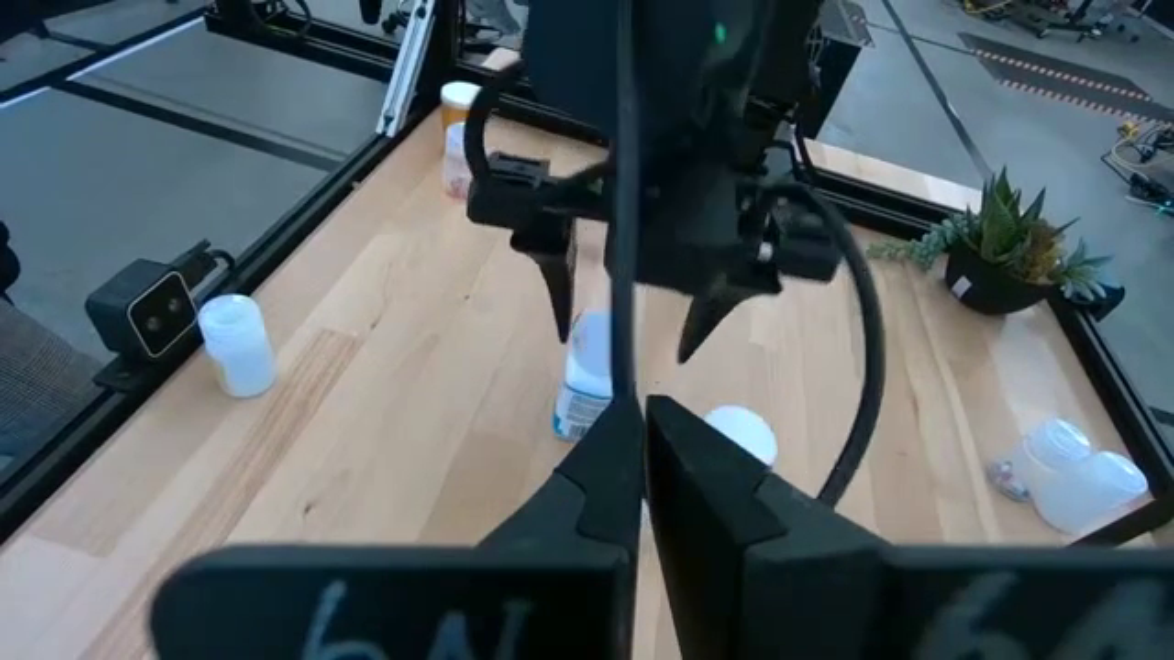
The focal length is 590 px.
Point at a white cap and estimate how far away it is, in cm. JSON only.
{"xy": [753, 428], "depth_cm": 35.3}
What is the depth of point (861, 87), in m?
3.687
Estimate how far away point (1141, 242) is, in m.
2.866
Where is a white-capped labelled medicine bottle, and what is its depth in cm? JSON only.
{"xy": [239, 347], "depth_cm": 34.6}
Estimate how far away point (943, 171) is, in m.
3.028
